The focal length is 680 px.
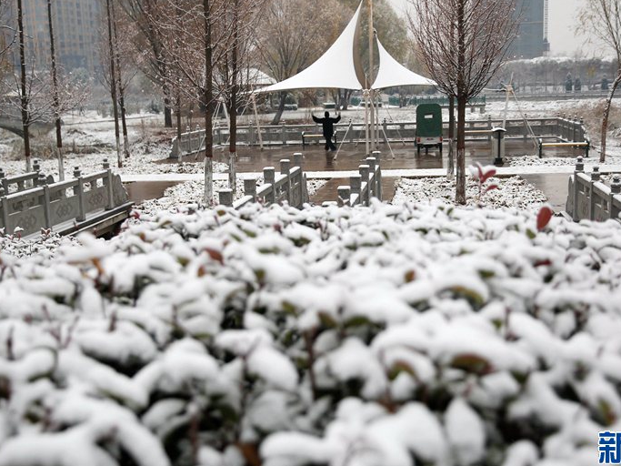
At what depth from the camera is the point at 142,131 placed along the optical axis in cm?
3473

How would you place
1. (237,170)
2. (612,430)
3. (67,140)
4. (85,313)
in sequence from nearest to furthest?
(612,430) < (85,313) < (237,170) < (67,140)

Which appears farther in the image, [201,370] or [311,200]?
[311,200]

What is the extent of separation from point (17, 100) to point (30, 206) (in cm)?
1259

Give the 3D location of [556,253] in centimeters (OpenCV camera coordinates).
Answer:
(93, 8, 252)

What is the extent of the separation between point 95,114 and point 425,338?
64744 mm

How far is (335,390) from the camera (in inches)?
76.9

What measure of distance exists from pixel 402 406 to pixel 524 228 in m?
1.56

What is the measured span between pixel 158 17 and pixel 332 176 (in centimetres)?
1243

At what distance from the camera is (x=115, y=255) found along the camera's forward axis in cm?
280

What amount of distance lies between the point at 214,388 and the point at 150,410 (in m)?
0.18

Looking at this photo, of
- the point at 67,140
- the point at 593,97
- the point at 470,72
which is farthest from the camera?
the point at 593,97

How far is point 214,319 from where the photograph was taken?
2.16m

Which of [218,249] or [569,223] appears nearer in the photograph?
[218,249]

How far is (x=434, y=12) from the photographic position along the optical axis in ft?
48.1

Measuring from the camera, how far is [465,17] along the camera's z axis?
13.3 meters

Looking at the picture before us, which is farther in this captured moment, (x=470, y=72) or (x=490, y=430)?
(x=470, y=72)

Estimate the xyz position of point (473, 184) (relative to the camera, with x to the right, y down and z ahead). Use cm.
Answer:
(409, -122, 1684)

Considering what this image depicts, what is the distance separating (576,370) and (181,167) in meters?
21.7

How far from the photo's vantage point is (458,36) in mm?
13294

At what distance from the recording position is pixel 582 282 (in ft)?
7.74

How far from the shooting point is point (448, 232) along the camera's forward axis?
330cm

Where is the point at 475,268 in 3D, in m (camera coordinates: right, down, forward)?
(0.55, 0.12, 2.23)
